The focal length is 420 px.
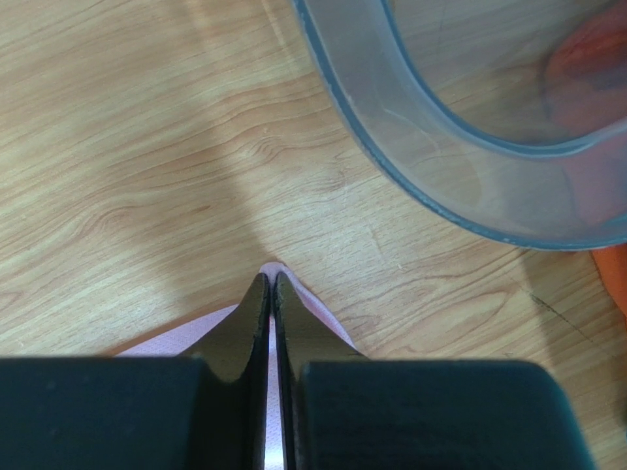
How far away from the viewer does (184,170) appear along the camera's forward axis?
140 mm

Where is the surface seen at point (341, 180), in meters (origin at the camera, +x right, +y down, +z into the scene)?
(0.010, -0.019, 0.151)

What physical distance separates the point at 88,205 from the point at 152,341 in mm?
53

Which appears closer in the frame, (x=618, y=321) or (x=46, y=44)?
(x=46, y=44)

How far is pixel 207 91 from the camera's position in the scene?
5.41 inches

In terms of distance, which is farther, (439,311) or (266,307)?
(439,311)

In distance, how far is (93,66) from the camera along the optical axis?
0.424ft

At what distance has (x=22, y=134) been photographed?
0.421ft

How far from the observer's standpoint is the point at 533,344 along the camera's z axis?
0.178 meters

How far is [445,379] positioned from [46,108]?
14.5 centimetres

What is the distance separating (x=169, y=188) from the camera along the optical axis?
0.460ft

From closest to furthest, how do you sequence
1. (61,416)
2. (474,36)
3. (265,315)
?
(61,416)
(265,315)
(474,36)

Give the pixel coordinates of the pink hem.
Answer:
(310,303)

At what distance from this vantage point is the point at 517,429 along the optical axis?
32 mm

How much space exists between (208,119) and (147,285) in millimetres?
62

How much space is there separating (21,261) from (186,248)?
5.6 centimetres

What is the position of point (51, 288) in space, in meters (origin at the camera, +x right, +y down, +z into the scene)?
(-0.091, 0.019, 0.138)

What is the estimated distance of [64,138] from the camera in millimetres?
131
